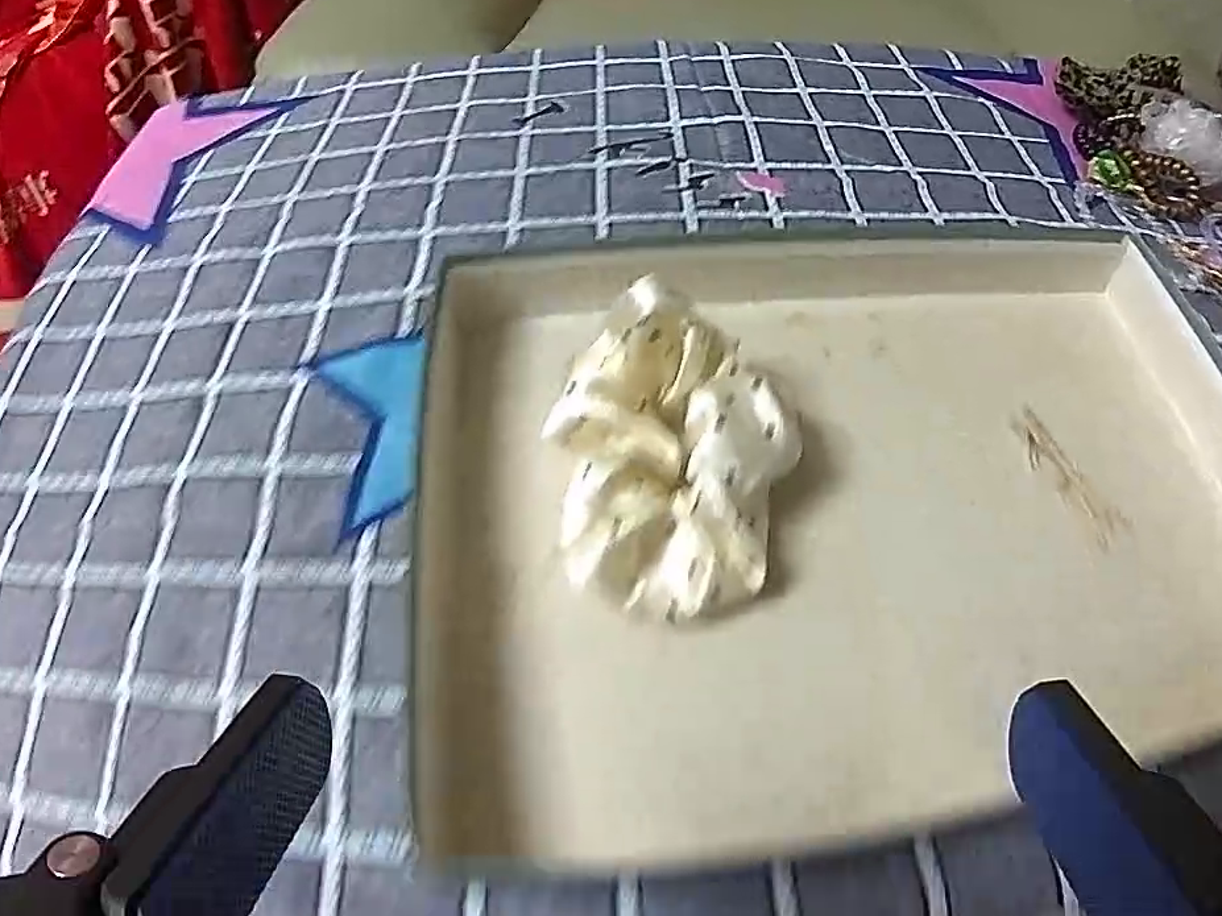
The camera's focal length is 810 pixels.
**In normalised coordinates running from -1 at the left edge to +1 at the right edge, is the tray at (1151, 562)'s horizontal coordinate negative or positive?**
Positive.

**Mirror this picture across its vertical midline: is the tray at (1151, 562) now right or left of centre?**
Left.

